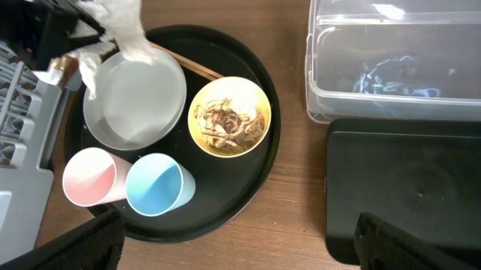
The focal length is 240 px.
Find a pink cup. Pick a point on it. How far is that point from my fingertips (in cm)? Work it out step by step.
Where the fingertips would meet: pixel (237, 224), depth ≈ 9.5 cm
Pink cup: pixel (95, 172), depth ≈ 34.7 cm
Ahead = object depth - fingertip depth = 34.7 - 9.5 = 25.2 cm
Right of the fingertips ≈ -20.4 cm
Down from the fingertips ≈ 1.9 cm
Total distance = √(ahead² + right² + down²) = √(25.2² + (-20.4)² + 1.9²) = 32.5 cm
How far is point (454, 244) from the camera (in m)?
0.308
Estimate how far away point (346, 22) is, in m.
0.405
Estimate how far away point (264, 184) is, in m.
0.366
